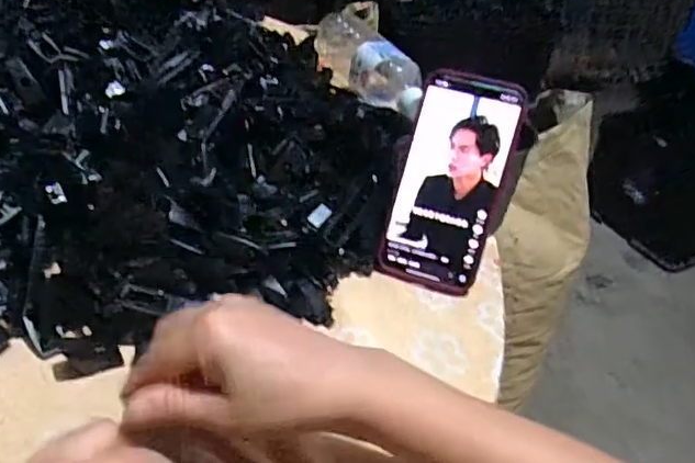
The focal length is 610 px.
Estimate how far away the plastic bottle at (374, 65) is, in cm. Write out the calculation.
Opposite edges: (318, 25), (417, 107)
Real span across the view ≈ 15.3 cm
Span in the image = √((417 − 318)² + (107 − 25)²) = 129 px
Depth = focal length × real span / span in the image = 610 × 15.3 / 129 = 72.3 cm
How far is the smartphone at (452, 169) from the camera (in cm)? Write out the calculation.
Opposite edges: (486, 77), (428, 289)
Real span across the view ≈ 16.8 cm
Span in the image = √((486 − 428)² + (289 − 77)²) = 220 px
Depth = focal length × real span / span in the image = 610 × 16.8 / 220 = 46.6 cm
